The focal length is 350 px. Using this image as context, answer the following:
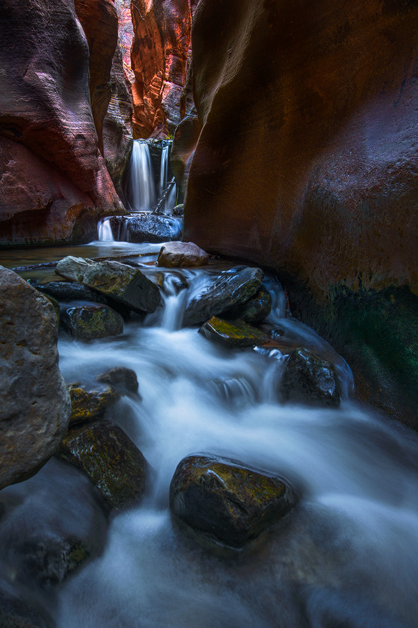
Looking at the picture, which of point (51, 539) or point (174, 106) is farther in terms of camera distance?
point (174, 106)

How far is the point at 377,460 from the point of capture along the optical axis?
89.6 inches

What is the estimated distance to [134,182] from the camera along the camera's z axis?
46.8 ft

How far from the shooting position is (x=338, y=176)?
319 cm

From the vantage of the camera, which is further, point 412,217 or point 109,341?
point 109,341

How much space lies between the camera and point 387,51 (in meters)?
2.90

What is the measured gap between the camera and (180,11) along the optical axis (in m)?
16.3

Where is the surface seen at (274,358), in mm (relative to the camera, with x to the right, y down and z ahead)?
(591, 399, 3155)

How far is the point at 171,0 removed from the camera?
16101 millimetres

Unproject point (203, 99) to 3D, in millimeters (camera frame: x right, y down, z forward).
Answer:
(-99, -3711, 6108)

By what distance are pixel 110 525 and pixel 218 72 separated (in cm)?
616

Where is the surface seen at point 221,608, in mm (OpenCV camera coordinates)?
(53, 1198, 1438)

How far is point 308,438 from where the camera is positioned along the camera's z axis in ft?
8.11

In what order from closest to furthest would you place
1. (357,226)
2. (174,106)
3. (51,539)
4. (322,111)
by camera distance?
(51,539) < (357,226) < (322,111) < (174,106)

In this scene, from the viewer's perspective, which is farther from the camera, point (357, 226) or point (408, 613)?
point (357, 226)

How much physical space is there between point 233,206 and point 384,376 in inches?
143

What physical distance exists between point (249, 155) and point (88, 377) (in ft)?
12.9

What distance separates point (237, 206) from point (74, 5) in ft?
19.5

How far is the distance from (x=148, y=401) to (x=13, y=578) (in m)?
1.34

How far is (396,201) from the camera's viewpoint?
2531 millimetres

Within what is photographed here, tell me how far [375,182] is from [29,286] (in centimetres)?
259

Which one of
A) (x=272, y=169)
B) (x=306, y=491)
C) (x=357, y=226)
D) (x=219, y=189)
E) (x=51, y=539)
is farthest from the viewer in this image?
(x=219, y=189)

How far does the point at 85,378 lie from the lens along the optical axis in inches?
97.5
